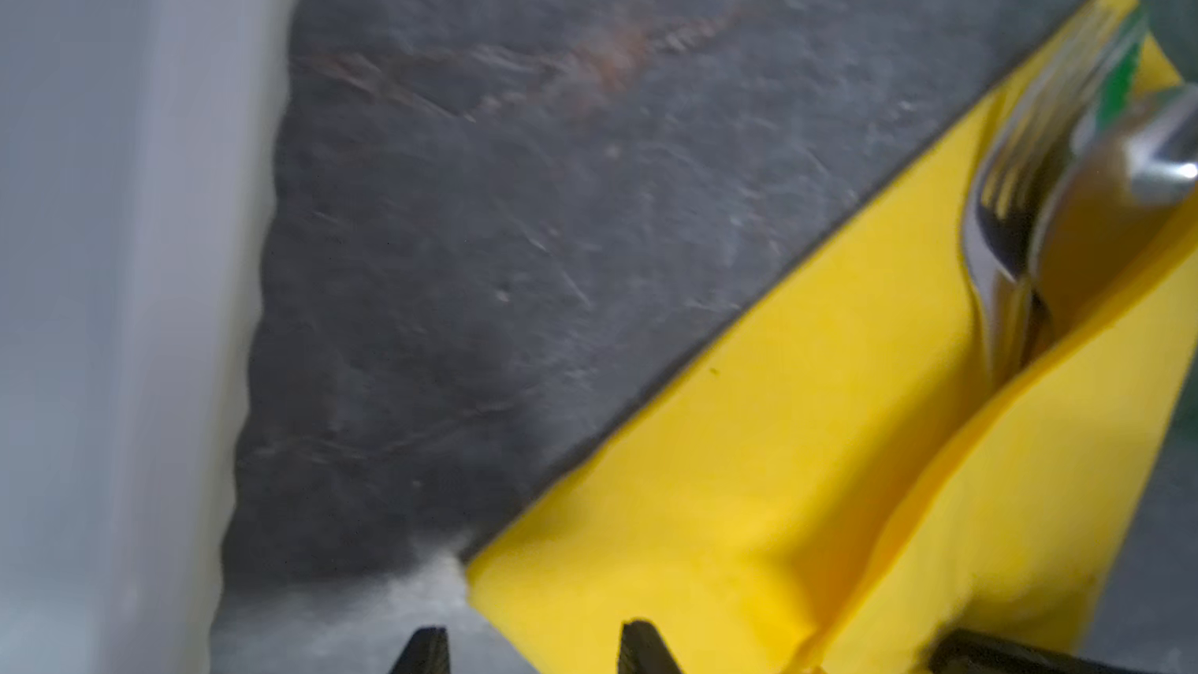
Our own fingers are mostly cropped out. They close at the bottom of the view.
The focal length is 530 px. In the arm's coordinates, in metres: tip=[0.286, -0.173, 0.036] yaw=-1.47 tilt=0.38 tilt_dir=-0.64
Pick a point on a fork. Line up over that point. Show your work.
Fork: at (1021, 168)
Where the gripper would land: (490, 585)
Offset right in the image ≈ 0.129 m
Offset up in the image ≈ 0.084 m
Image right, in the arm's axes = (cos(yaw), sin(yaw)) = (cos(-1.47), sin(-1.47)) = (0.101, -0.995)
Image up, in the arm's axes = (-sin(yaw), cos(yaw)) = (0.995, 0.101)
Move = offset right × image right + offset up × image up = 0.129 × (0.101, -0.995) + 0.084 × (0.995, 0.101) = (0.097, -0.120) m
Goal = tip + move = (0.286, -0.173) + (0.097, -0.120) = (0.383, -0.293) m
Length of the move = √(0.097² + (-0.120)²) = 0.154 m
Already lined up (within 0.02 m)? 0.154 ≥ 0.02, so no
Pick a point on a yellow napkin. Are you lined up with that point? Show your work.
Yellow napkin: at (821, 509)
Where the gripper would land: (490, 585)
Offset right in the image ≈ 0.083 m
Offset up in the image ≈ 0.007 m
Image right, in the arm's axes = (cos(yaw), sin(yaw)) = (cos(-1.47), sin(-1.47)) = (0.101, -0.995)
Image up, in the arm's axes = (-sin(yaw), cos(yaw)) = (0.995, 0.101)
Move = offset right × image right + offset up × image up = 0.083 × (0.101, -0.995) + 0.007 × (0.995, 0.101) = (0.015, -0.082) m
Goal = tip + move = (0.286, -0.173) + (0.015, -0.082) = (0.301, -0.255) m
Length of the move = √(0.015² + (-0.082)²) = 0.083 m
Lined up (within 0.02 m)? 0.083 ≥ 0.02, so no
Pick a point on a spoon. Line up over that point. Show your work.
Spoon: at (1136, 171)
Where the gripper would land: (490, 585)
Offset right in the image ≈ 0.143 m
Offset up in the image ≈ 0.082 m
Image right, in the arm's axes = (cos(yaw), sin(yaw)) = (cos(-1.47), sin(-1.47)) = (0.101, -0.995)
Image up, in the arm's axes = (-sin(yaw), cos(yaw)) = (0.995, 0.101)
Move = offset right × image right + offset up × image up = 0.143 × (0.101, -0.995) + 0.082 × (0.995, 0.101) = (0.096, -0.134) m
Goal = tip + move = (0.286, -0.173) + (0.096, -0.134) = (0.382, -0.307) m
Length of the move = √(0.096² + (-0.134)²) = 0.165 m
Already lined up (within 0.02 m)? 0.165 ≥ 0.02, so no
